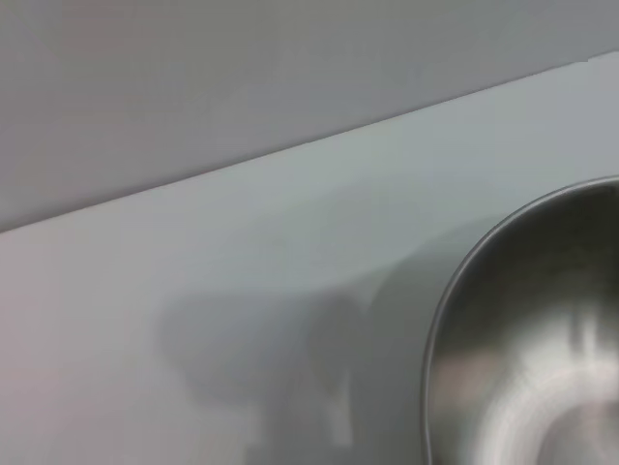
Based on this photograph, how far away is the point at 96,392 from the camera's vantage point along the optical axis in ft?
1.134

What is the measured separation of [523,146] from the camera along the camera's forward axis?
1.451 ft

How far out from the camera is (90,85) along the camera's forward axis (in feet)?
1.049

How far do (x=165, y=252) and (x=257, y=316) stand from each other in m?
0.076

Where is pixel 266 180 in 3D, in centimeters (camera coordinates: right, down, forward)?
(-2.5, -3.8, 41.0)

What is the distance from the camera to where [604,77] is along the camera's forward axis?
47.5 cm

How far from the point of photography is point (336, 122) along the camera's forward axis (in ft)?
1.391

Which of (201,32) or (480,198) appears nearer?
(201,32)

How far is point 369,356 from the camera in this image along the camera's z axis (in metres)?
0.356

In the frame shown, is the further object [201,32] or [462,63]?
[462,63]

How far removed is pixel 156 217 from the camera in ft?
1.304

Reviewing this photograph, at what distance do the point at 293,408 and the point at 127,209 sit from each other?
17.4cm

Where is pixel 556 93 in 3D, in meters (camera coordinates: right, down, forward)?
(0.199, -0.111, 0.467)

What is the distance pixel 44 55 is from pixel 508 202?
306 millimetres

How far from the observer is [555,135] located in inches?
17.62

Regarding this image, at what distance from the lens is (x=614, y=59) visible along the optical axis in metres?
0.482

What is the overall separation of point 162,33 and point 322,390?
21.6cm

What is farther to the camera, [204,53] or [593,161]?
[593,161]

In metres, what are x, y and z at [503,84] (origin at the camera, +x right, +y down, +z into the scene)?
(0.158, -0.119, 0.469)

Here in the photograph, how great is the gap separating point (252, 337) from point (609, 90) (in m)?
0.341

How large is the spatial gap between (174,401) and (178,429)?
16mm
